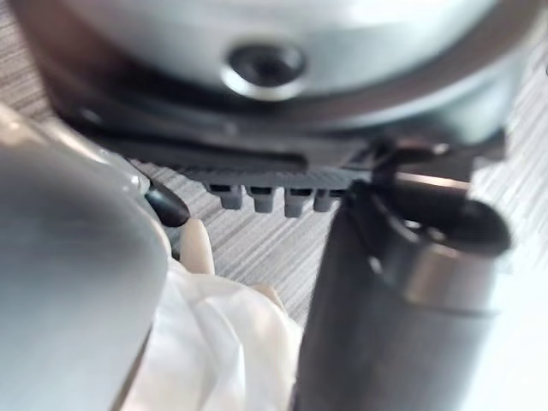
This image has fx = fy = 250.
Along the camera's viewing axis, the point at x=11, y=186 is 13 centimeters out.
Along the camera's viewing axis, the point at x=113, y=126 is 5 centimeters out.
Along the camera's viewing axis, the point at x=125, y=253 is 16 centimeters out.
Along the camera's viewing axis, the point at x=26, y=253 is 12 centimeters out.
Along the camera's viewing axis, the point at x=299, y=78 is 5 centimeters out.
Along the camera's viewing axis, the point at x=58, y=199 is 15 centimeters out.
